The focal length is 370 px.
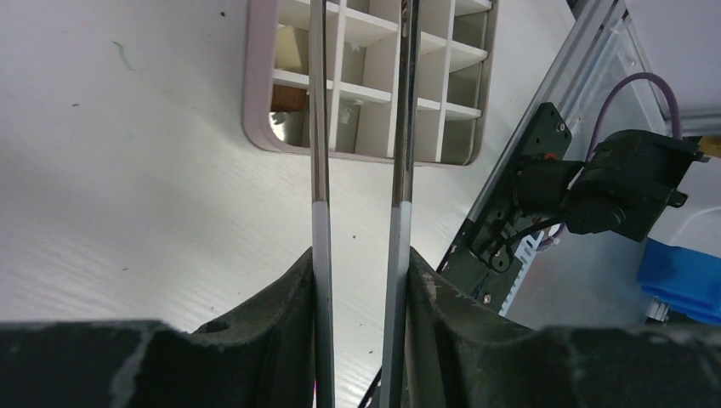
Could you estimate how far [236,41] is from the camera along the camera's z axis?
0.246 meters

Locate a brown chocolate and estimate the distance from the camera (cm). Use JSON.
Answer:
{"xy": [290, 99], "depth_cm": 24.2}

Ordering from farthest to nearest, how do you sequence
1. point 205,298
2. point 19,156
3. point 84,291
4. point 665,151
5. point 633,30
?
point 633,30, point 665,151, point 205,298, point 84,291, point 19,156

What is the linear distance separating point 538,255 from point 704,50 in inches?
14.24

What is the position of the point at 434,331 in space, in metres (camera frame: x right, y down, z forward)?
(0.014, 0.026, 0.076)

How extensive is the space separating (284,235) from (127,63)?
5.84 inches

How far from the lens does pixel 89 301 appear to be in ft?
0.725

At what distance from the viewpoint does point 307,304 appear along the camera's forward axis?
103 millimetres

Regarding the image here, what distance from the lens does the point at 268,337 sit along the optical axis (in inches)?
2.53

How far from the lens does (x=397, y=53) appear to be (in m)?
0.252

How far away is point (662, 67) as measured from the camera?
1.771ft

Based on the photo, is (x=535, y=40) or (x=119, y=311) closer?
(x=119, y=311)

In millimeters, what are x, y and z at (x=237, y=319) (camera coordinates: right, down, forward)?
(-27, 24, 77)

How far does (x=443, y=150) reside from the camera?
0.328 m

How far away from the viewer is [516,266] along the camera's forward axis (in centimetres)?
43.7

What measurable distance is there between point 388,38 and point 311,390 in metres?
0.231

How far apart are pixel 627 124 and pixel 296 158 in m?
0.511

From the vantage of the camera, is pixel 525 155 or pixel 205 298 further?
pixel 525 155
